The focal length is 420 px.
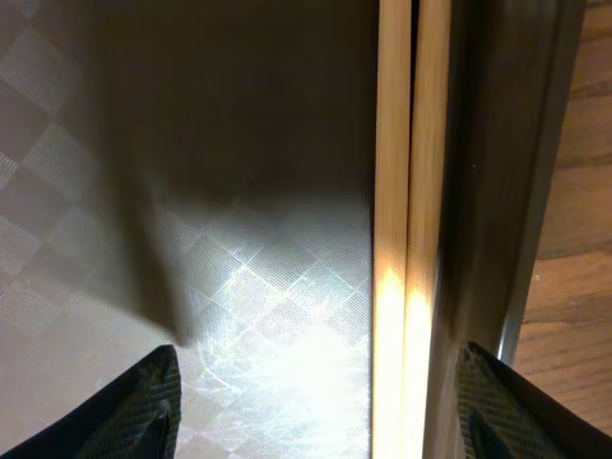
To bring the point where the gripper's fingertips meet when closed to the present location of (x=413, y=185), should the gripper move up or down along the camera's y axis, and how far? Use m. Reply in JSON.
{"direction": "up", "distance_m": 0.044}

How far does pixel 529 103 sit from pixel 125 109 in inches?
3.35

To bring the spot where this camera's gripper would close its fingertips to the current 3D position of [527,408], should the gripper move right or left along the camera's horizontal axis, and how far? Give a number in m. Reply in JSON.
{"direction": "right", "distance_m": 0.031}

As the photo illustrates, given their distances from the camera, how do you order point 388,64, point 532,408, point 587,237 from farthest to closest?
1. point 587,237
2. point 388,64
3. point 532,408

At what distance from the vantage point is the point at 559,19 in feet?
0.260

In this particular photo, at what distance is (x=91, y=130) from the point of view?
0.089m

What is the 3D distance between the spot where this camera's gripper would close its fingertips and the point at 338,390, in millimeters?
27

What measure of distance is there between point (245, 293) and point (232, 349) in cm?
1.8

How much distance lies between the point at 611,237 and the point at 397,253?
2.33 inches

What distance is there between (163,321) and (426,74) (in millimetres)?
86

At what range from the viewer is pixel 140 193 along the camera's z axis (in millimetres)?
94

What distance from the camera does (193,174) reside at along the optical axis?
9.3 centimetres

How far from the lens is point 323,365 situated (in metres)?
0.115

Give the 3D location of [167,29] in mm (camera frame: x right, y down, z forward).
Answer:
(-27, -39, 82)

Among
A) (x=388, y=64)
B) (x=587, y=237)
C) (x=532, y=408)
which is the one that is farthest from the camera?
(x=587, y=237)

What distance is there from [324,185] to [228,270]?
32 mm

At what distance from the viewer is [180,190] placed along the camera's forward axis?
0.094 m

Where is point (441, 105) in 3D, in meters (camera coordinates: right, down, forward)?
(0.029, -0.026, 0.086)

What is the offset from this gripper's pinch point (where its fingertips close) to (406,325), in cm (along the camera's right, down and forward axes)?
(2.3, -1.0, 1.1)

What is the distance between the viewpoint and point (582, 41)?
86 mm

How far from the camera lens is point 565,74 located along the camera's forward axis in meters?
0.084

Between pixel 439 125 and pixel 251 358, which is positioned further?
pixel 251 358

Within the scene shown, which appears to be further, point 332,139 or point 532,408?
point 332,139

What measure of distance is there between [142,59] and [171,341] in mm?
69

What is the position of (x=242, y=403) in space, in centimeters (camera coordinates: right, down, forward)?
(-1.8, 5.0, 11.9)

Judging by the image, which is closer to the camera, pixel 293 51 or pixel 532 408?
pixel 532 408

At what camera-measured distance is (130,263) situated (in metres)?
0.101
